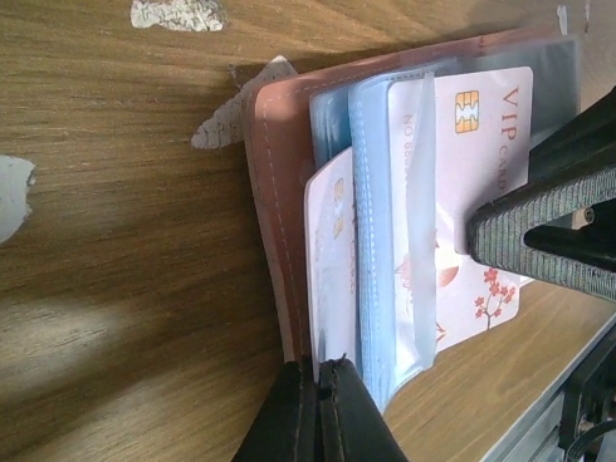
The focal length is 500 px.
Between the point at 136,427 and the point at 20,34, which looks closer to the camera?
the point at 20,34

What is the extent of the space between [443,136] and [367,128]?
0.110 ft

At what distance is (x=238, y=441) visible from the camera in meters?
0.124

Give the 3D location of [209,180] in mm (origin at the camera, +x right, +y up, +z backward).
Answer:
(-21, 11, -104)

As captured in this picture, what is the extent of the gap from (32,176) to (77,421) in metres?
0.046

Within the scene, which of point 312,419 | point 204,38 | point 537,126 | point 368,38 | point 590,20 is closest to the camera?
point 312,419

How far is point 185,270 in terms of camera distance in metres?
0.104

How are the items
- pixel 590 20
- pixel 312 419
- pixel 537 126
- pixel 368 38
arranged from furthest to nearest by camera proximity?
pixel 590 20, pixel 537 126, pixel 368 38, pixel 312 419

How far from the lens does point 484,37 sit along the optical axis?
167 millimetres

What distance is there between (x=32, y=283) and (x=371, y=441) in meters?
0.061

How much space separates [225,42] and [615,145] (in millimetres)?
113

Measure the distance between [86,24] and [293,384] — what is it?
0.069 metres

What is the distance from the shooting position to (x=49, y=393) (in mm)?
88

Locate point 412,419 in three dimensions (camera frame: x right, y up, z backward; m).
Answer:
(0.040, -0.071, -0.186)

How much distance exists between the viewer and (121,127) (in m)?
0.088

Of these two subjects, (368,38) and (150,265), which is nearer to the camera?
(150,265)

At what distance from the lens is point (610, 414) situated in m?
0.379

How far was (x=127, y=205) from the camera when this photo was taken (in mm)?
92

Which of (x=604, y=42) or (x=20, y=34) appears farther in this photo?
(x=604, y=42)

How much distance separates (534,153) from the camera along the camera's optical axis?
16.1 cm

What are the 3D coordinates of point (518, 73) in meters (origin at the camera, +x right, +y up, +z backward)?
(0.067, 0.050, -0.153)

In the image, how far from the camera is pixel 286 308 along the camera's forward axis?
0.388 feet
